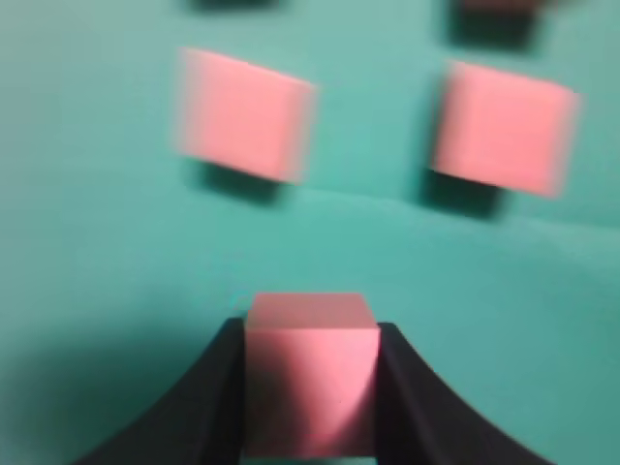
Looking at this photo, what's the depth of the surface at (539, 392)? Use centimetres. Tell me briefly. -> The surface at (539, 392) sits 19.9 cm from the camera.
Looking at this photo, what's the depth of the surface at (350, 154)? Use centimetres. Tell me briefly. -> The surface at (350, 154) sits 17.9 cm from the camera.
Looking at this photo, what's the depth of the surface at (153, 318)? Use centimetres. Tell me briefly. -> The surface at (153, 318) sits 19.9 cm from the camera.
Looking at this photo, what's the depth of the surface at (341, 346)? Use centimetres. Tell me briefly. -> The surface at (341, 346) sits 10.4 cm from the camera.
Looking at this photo, what's the depth of the surface at (229, 283)? Use centimetres. Tell me briefly. -> The surface at (229, 283) sits 19.5 cm from the camera.
Looking at this photo, what's the depth of the surface at (299, 65)? Use centimetres. Tell me briefly. -> The surface at (299, 65) sits 17.3 cm from the camera.
Could you work out the distance between the surface at (350, 154) and the surface at (299, 65)? Use centimetres. Use a full sentence. -> The segment joining the surface at (350, 154) and the surface at (299, 65) has a length of 3.7 cm.
